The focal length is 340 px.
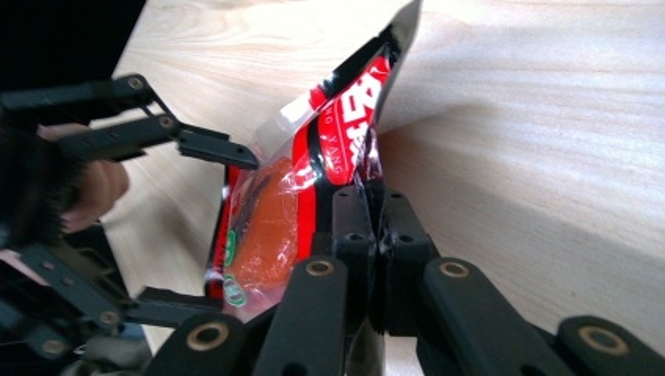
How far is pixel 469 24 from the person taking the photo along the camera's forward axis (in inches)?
5.52

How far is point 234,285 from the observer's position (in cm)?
14.2

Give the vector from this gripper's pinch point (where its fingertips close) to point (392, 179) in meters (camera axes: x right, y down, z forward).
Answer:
(0.017, -0.010, 0.032)

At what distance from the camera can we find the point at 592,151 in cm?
10.0

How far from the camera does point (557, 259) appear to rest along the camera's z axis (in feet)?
0.32

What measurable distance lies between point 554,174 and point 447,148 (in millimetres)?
37

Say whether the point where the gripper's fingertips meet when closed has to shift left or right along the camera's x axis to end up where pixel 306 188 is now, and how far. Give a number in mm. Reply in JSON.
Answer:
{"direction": "left", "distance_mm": 18}

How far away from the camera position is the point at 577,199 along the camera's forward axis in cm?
9.9

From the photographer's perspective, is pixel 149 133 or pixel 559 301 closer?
pixel 559 301

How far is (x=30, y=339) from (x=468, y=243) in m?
0.17

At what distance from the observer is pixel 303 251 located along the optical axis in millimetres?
112

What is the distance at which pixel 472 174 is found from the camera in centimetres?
12.2

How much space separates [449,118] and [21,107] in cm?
17.4

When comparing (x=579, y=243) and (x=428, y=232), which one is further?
(x=428, y=232)

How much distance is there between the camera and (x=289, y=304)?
0.195 feet

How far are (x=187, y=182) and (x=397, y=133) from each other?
18.6 cm

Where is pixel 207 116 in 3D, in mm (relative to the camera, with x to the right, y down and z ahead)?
(-101, -58, 277)

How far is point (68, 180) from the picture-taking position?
0.15 metres

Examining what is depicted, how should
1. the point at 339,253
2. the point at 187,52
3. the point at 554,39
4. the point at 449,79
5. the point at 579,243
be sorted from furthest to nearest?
the point at 187,52
the point at 449,79
the point at 554,39
the point at 579,243
the point at 339,253

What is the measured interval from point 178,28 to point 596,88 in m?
0.42

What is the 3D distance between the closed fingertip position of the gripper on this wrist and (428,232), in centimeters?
3.2

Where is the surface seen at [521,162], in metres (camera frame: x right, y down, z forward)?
(0.063, -0.008, 0.112)

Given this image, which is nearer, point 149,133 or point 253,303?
point 253,303

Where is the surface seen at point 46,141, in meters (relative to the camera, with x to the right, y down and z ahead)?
(-0.122, -0.020, 0.144)

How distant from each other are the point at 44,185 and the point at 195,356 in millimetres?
143

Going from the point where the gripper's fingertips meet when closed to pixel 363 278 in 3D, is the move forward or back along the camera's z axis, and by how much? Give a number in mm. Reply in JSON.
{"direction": "back", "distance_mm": 36}

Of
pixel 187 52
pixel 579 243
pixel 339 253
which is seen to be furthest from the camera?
pixel 187 52
